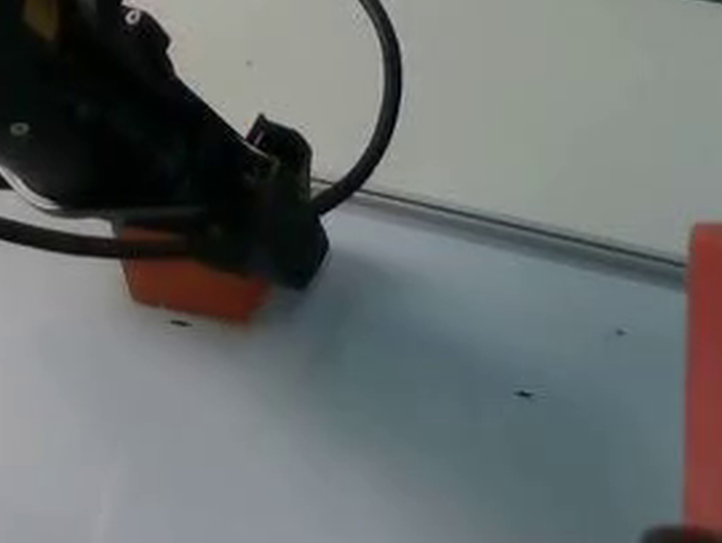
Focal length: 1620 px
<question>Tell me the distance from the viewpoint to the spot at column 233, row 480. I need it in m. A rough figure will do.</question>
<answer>0.60 m</answer>
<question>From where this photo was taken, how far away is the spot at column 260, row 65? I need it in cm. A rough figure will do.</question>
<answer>74 cm</answer>
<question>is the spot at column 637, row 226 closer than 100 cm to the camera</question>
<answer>Yes</answer>
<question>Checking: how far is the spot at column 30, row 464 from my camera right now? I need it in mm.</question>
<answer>609 mm</answer>
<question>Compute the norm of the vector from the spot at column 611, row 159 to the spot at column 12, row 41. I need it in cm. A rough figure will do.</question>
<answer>30 cm</answer>
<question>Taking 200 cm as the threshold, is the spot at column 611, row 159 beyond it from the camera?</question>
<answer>No</answer>
